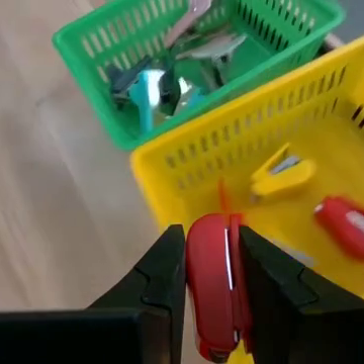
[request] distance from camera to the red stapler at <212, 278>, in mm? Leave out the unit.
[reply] 82
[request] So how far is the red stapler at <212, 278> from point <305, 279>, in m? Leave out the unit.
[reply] 0.02
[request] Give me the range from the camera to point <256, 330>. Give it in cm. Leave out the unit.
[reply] 8
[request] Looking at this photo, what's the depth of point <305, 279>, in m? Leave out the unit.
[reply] 0.07
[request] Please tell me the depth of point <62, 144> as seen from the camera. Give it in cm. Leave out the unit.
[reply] 26
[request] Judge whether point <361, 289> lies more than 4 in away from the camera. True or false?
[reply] True
